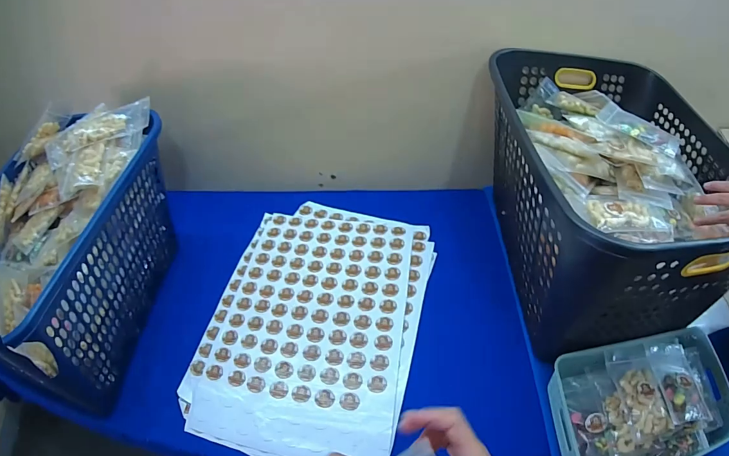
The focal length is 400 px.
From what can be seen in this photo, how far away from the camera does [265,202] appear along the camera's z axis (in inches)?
37.12

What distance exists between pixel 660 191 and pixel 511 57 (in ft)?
1.273

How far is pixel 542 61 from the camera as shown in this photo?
0.690 metres

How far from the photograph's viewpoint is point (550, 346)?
1.771 feet

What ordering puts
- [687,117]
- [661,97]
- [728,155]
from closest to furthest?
[728,155] → [687,117] → [661,97]

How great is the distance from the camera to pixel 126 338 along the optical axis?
1.967ft

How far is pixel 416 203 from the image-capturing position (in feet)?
3.043

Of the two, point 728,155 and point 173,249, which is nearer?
point 728,155

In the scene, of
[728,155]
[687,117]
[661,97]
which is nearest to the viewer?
[728,155]

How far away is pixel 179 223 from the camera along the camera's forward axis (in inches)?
34.86

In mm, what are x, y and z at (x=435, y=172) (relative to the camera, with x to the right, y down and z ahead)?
(165, -129, 907)

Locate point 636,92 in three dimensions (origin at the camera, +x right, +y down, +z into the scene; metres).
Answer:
(0.589, -0.285, 0.673)

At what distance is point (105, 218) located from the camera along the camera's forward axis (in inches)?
19.98

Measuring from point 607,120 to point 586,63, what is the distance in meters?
0.173

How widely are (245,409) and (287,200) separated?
522 mm

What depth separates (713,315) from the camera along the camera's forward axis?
562 mm

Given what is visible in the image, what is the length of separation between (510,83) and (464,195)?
300 millimetres

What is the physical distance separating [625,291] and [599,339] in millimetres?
143

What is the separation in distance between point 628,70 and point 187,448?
1.121 m

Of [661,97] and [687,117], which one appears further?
[661,97]

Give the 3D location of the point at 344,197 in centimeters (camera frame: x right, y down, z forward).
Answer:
(-4.9, -7.2, 95.0)

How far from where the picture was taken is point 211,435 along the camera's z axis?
53.7 centimetres
